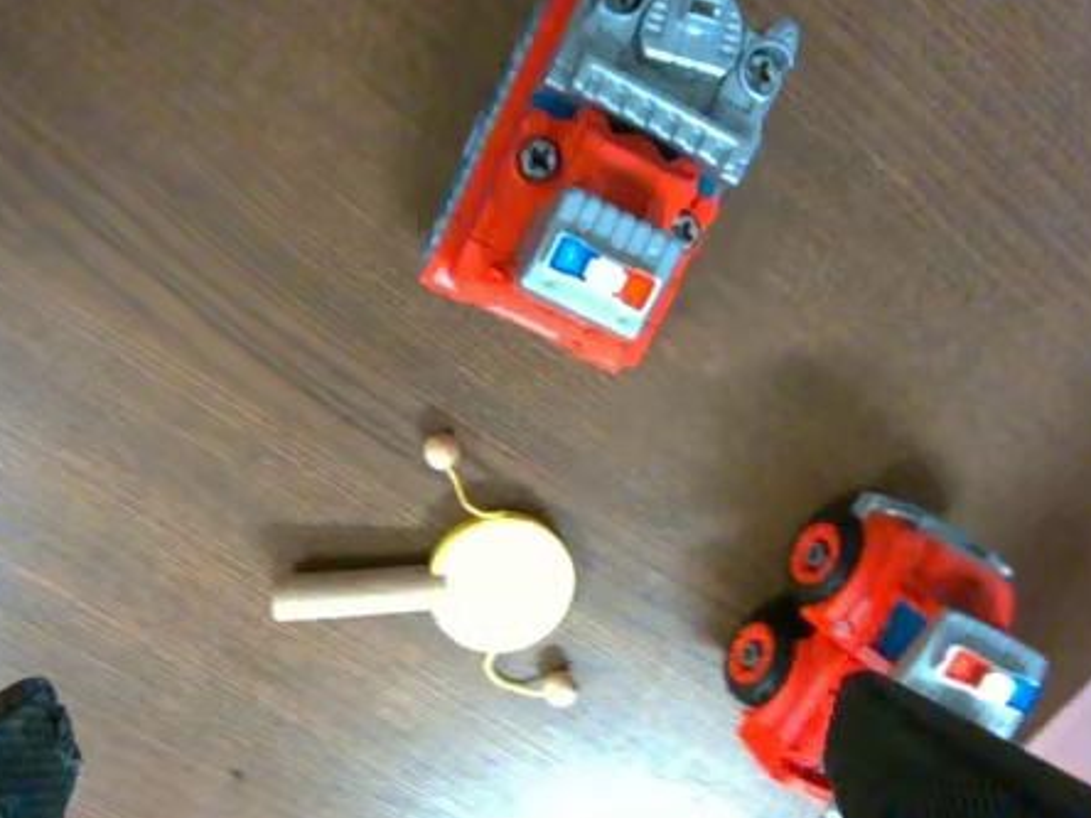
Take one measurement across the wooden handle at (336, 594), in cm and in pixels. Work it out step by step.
Real size: about 5.6 cm
Opposite edges: (275, 599), (444, 587)
Size in the image = sqrt((444 - 275)^2 + (599 - 587)^2) = 169 px
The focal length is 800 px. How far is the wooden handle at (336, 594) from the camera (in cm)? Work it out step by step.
Depth = focal length * real size / size in the image = 800 * 5.6 / 169 = 26.5 cm
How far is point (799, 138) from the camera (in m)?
0.25
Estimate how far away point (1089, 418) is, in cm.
28.3
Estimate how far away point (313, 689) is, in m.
0.29
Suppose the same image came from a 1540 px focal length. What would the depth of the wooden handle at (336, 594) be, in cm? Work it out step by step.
Depth = focal length * real size / size in the image = 1540 * 5.6 / 169 = 51.0 cm
